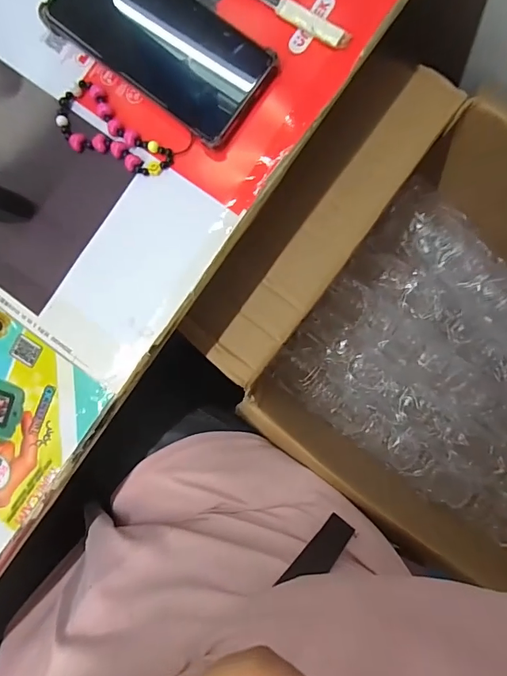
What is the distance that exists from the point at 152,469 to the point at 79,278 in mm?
230

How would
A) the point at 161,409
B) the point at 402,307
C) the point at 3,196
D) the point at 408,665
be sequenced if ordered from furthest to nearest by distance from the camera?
the point at 402,307 > the point at 161,409 > the point at 3,196 > the point at 408,665

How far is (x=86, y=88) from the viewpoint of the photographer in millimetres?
305

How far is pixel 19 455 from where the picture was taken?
315 millimetres

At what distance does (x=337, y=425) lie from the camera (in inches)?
26.11

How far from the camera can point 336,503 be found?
407 millimetres

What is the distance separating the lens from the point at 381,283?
0.65m

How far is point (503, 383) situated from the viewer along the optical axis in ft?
2.11

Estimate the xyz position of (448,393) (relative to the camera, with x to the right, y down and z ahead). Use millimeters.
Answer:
(312, 88, 652)

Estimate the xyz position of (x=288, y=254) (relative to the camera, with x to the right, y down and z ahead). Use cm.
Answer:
(3.5, -8.4, 41.0)

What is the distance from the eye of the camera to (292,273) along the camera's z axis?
0.41 m

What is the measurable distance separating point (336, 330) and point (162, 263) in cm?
40.8

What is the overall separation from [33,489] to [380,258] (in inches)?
21.62

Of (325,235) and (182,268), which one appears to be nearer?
(182,268)

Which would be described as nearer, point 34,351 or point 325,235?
point 34,351

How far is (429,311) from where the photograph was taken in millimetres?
639

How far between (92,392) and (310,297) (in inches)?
8.57

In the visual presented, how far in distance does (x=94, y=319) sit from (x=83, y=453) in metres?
0.10

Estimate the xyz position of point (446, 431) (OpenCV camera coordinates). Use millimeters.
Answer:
(303, 147, 641)

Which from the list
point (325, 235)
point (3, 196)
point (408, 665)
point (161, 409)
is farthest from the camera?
point (161, 409)

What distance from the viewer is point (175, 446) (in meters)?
0.46

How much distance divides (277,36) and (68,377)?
0.29 metres
